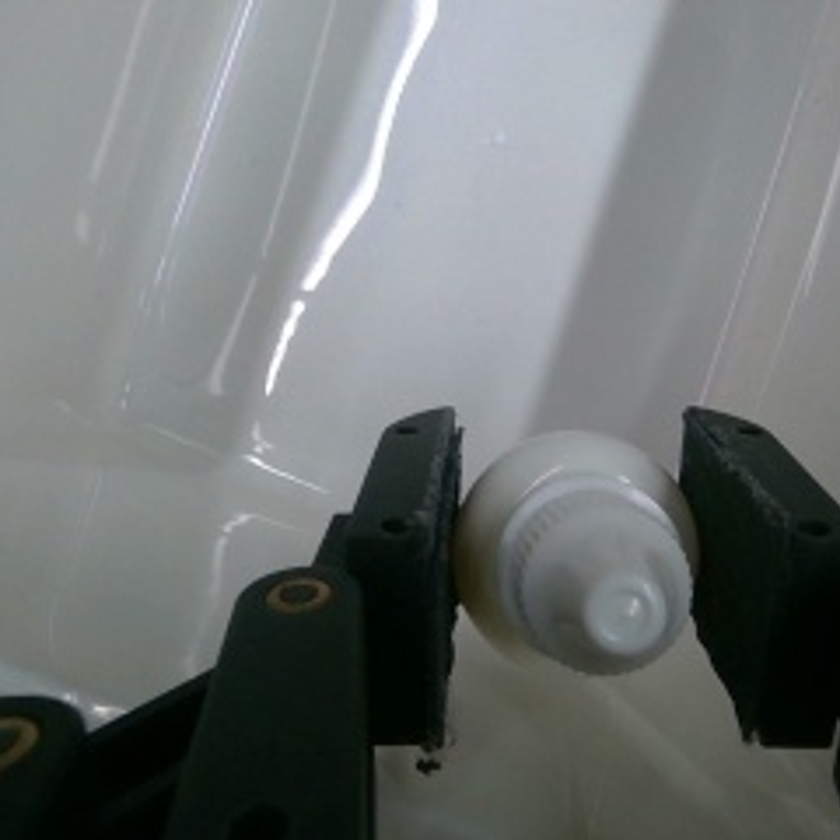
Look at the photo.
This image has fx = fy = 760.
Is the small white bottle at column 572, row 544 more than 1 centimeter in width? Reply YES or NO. YES
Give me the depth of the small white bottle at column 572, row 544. 8.2 centimeters
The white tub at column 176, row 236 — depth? 21.0 centimeters
